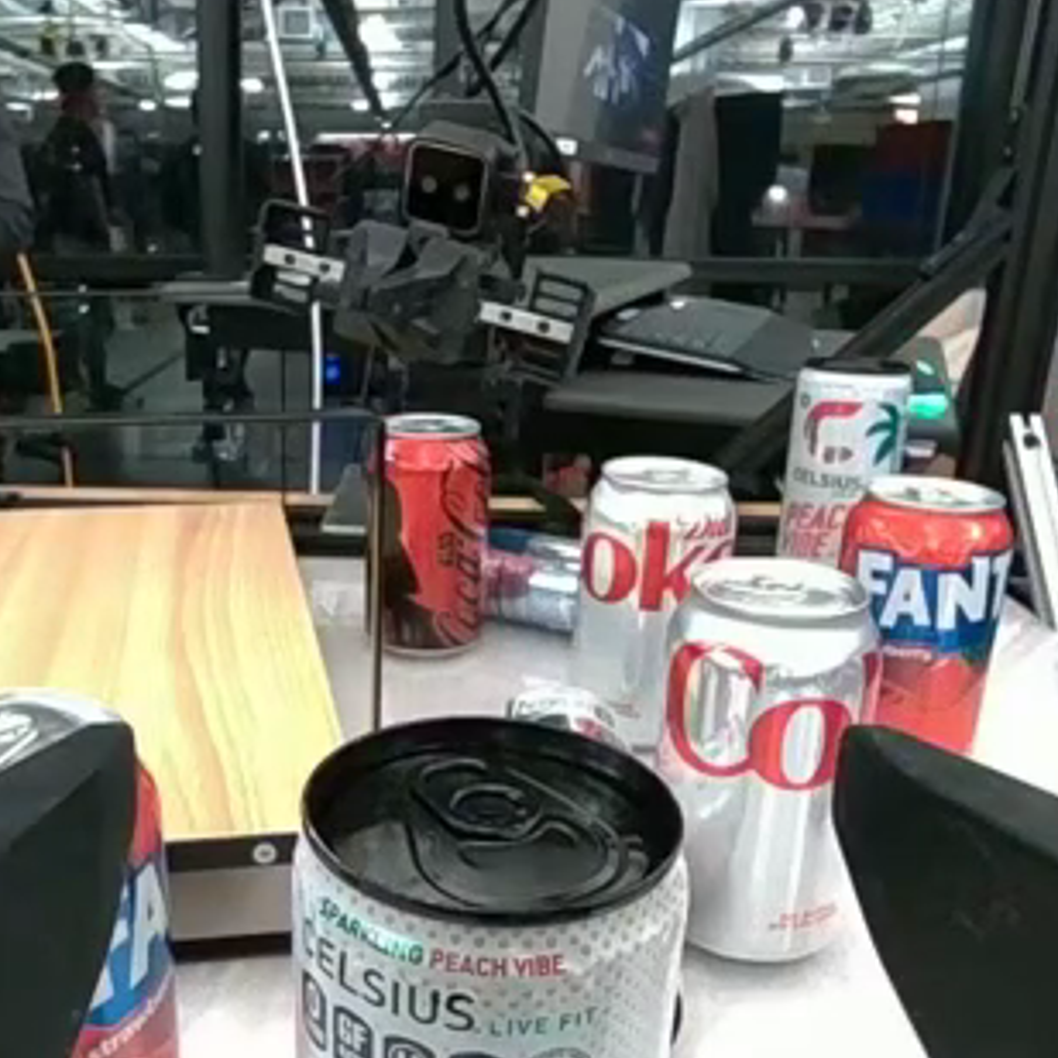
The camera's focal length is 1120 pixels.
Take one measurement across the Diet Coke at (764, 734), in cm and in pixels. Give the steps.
Real span ≈ 12.7 cm
Opposite edges: (734, 958), (788, 560)
Span in pixels = √((788 - 734)² + (958 - 560)²) = 402 px
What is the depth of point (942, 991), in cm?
8.9
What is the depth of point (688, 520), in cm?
45.8
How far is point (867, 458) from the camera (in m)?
0.56
